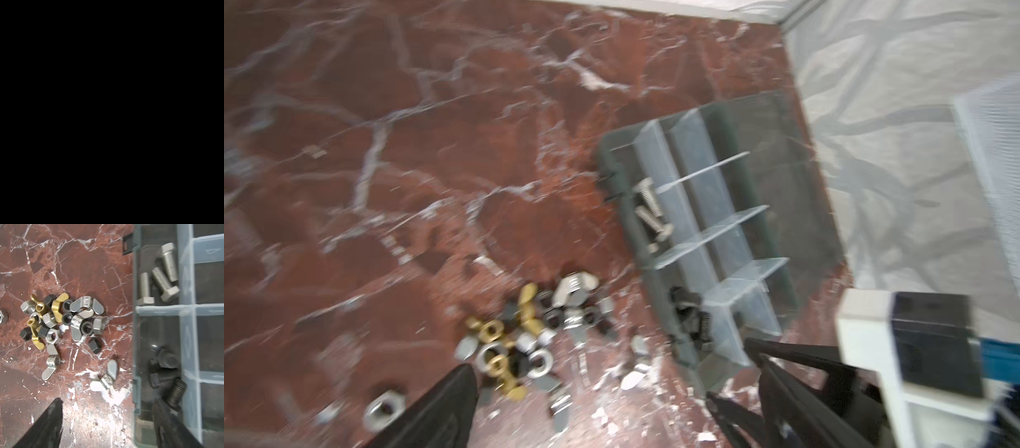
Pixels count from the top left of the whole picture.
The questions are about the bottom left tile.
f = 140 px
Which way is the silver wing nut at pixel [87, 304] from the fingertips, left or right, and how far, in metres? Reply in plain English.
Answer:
To be in line with the silver wing nut at pixel [87, 304], the fingertips should slide 0.034m to the left.
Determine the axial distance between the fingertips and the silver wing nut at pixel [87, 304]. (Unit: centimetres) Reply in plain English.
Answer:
The axial distance from the jaws to the silver wing nut at pixel [87, 304] is 15.5cm.
